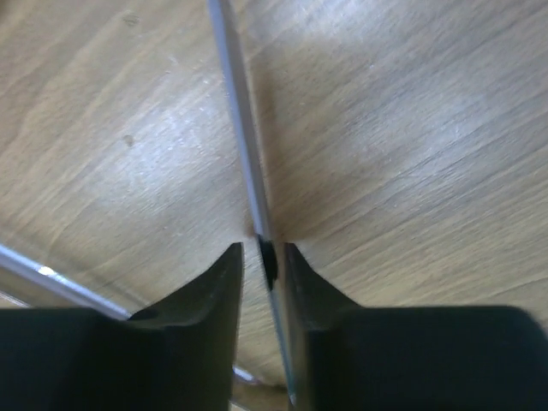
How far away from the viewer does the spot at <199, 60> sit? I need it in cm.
13.2 centimetres.
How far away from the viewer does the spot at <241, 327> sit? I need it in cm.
18.3 centimetres.
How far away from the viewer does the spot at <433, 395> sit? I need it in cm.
2.9 centimetres.
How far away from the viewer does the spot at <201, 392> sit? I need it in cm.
6.9 centimetres.
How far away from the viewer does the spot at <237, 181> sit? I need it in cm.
15.0 centimetres.
